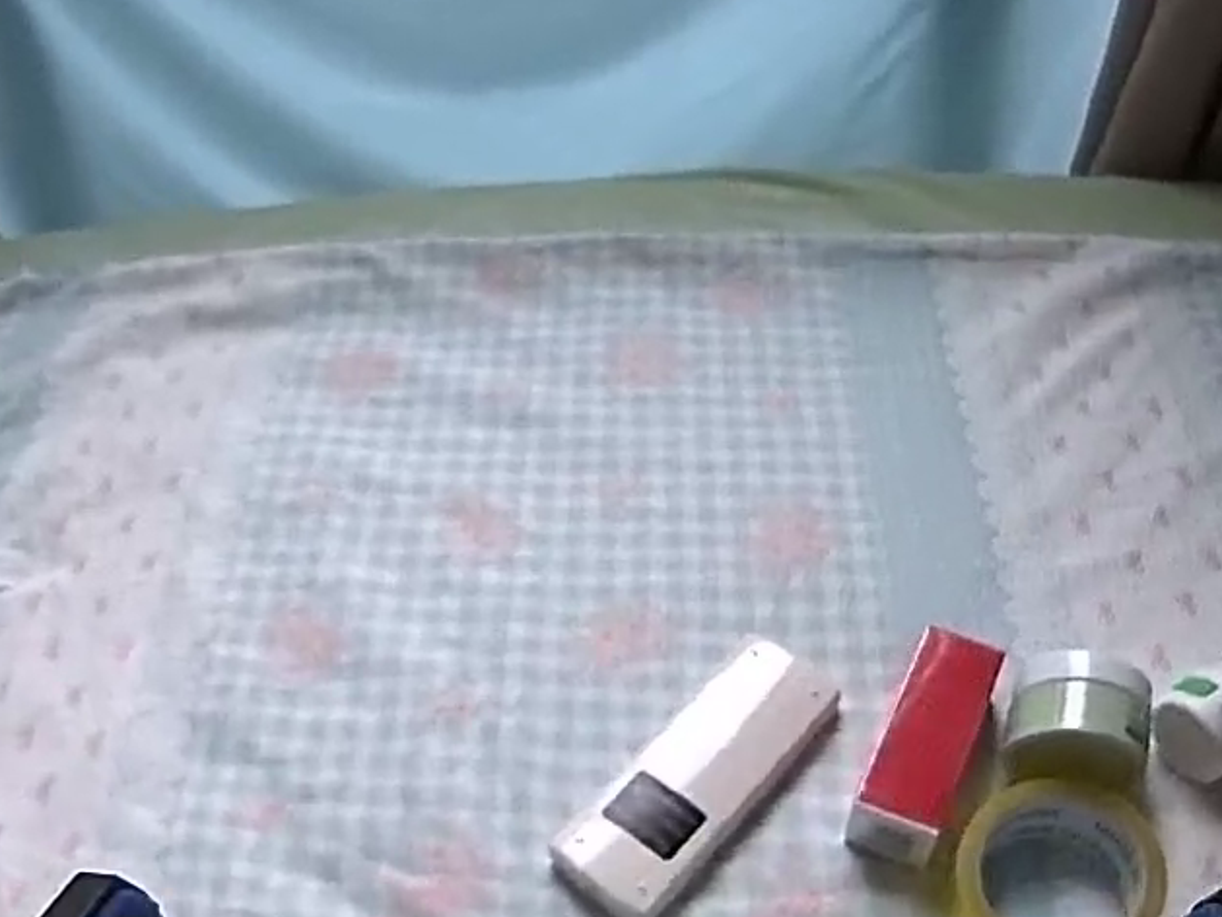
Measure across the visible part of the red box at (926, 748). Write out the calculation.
Real span ≈ 11.1 cm
Opposite edges: (883, 857), (970, 639)
Span in the image = √((970 - 883)² + (857 - 639)²) = 235 px
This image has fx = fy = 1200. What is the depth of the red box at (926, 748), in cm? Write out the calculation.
Distance from the camera = focal length · real span / span in the image = 1200 · 11.1 / 235 = 56.7 cm
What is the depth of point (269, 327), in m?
0.769
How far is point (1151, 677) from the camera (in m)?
0.586
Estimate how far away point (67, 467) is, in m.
0.698
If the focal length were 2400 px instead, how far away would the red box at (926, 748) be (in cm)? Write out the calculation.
Distance from the camera = focal length · real span / span in the image = 2400 · 11.1 / 235 = 113.4 cm
